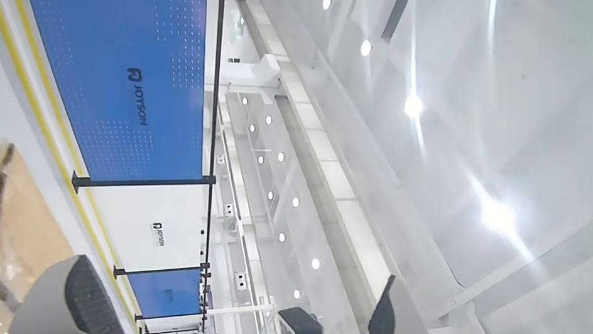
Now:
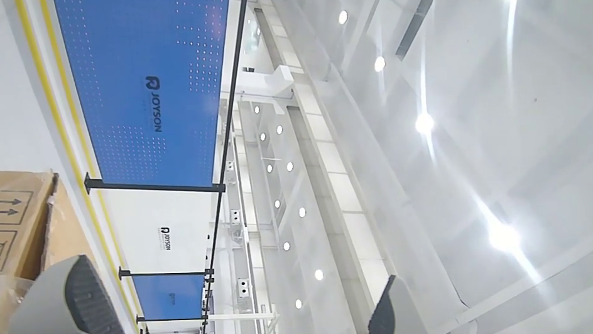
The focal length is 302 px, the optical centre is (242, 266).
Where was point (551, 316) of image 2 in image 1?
[545, 294]
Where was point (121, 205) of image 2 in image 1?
[111, 203]
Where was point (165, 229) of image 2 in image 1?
[157, 225]
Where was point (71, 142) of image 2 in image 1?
[55, 140]
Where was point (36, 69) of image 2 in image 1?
[14, 67]
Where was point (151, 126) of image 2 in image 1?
[136, 120]
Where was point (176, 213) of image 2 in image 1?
[168, 208]
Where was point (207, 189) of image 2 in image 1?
[197, 181]
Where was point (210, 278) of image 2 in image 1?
[207, 273]
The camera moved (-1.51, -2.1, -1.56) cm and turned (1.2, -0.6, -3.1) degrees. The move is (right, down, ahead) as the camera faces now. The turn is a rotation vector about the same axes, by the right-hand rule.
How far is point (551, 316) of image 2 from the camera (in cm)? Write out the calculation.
Match in image 1: (545, 294)
Lens distortion: too large to triangulate
Estimated depth ≈ 374.1 cm
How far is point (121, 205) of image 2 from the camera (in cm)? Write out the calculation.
Match in image 1: (111, 203)
Lens distortion: small
With the camera's turn undone = (111, 203) rotated by (-1.2, 0.6, 3.1) degrees = (119, 203)
Parallax in x = 119 - 121 = -2 px, too small to triangulate
Estimated depth ≈ 276.6 cm
